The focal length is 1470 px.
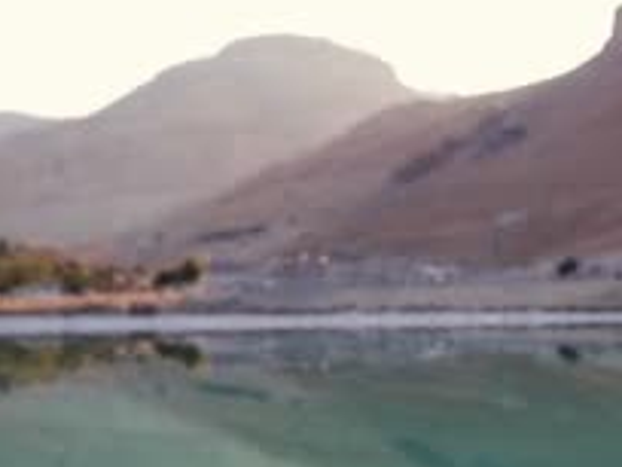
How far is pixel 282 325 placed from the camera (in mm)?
48014

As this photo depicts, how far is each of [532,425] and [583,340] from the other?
1810cm

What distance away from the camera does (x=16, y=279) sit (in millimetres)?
64511

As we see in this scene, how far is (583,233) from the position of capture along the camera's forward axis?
69.6 meters

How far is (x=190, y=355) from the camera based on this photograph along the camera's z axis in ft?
115

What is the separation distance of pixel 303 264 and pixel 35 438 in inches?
2003

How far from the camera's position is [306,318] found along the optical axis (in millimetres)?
49446

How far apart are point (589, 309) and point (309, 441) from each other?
1170 inches

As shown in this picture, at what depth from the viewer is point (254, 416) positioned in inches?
829

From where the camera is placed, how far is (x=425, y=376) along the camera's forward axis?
1019 inches

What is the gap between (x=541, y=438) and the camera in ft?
53.9

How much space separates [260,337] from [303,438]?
24048mm

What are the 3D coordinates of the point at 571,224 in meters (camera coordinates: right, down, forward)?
(12.81, -0.48, 71.60)

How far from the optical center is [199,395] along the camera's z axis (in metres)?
24.6

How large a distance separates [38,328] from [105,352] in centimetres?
1172

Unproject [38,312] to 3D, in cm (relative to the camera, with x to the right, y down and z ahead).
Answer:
(-934, 278, 5202)

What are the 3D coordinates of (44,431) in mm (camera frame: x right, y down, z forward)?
(-3515, 2642, 19876)

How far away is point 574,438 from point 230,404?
8015 millimetres
